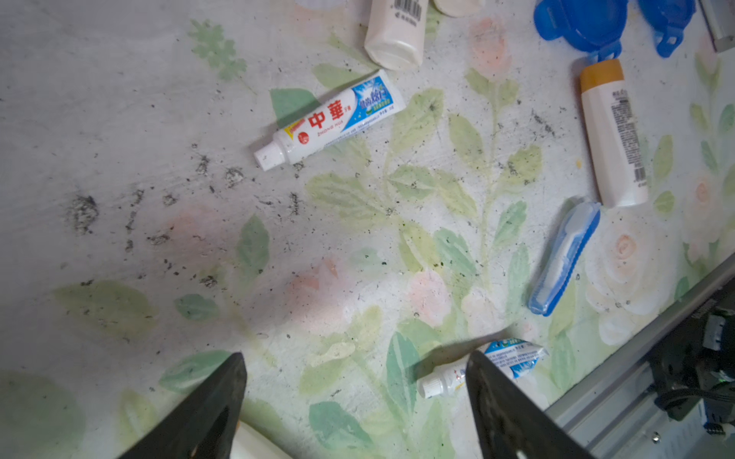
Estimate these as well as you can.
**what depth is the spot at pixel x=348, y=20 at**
Approximately 17.1 centimetres.

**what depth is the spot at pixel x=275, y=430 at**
Approximately 14.8 centimetres.

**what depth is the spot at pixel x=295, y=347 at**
Approximately 15.3 centimetres.

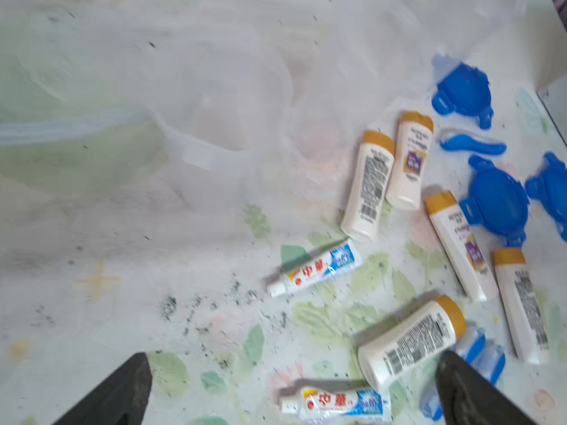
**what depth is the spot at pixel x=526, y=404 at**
Approximately 31.1 centimetres.

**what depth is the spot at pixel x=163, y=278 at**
Approximately 25.7 centimetres.

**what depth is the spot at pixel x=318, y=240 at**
Approximately 30.1 centimetres.

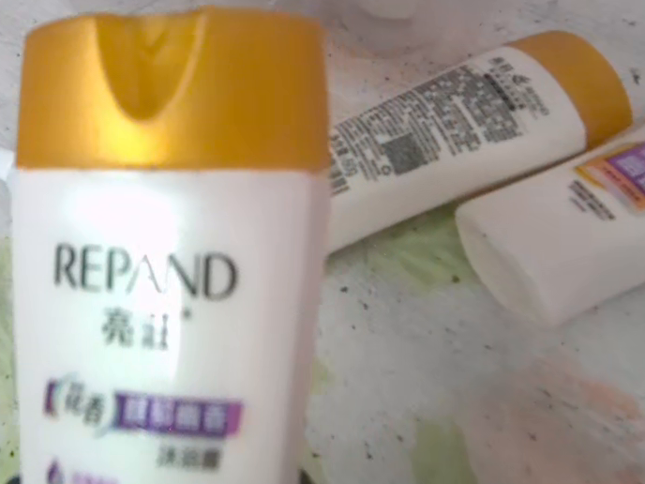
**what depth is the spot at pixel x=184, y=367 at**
Approximately 6.5 centimetres.

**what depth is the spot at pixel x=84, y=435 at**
Approximately 6.6 centimetres.

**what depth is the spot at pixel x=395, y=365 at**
Approximately 19.7 centimetres.

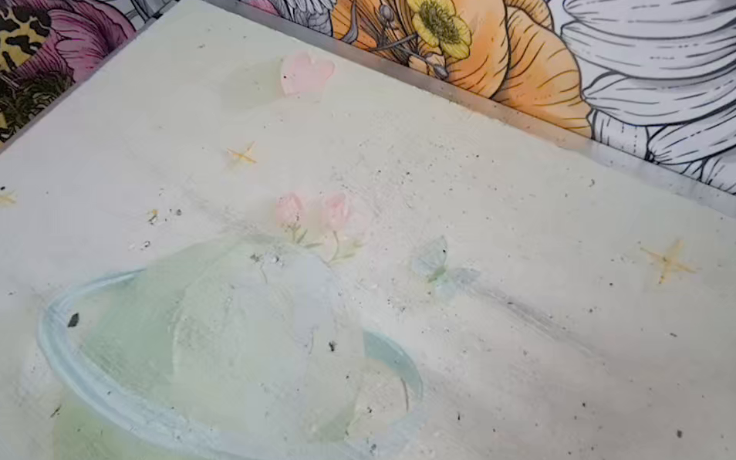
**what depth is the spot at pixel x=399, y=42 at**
Approximately 46.3 centimetres.

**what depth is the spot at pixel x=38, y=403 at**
Approximately 37.4 centimetres.

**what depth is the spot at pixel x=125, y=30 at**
Approximately 62.2 centimetres.

